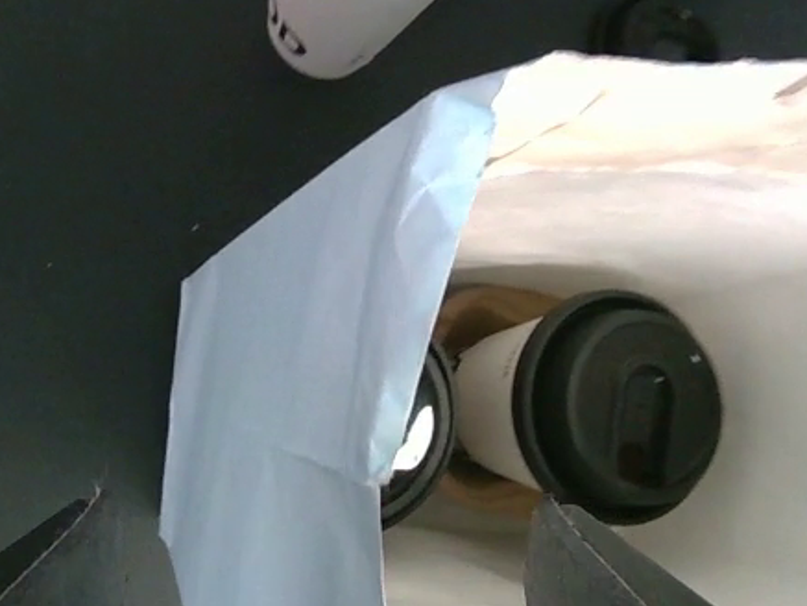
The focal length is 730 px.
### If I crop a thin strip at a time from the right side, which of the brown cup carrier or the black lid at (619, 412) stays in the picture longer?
The brown cup carrier.

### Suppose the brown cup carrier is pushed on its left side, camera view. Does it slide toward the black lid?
Yes.

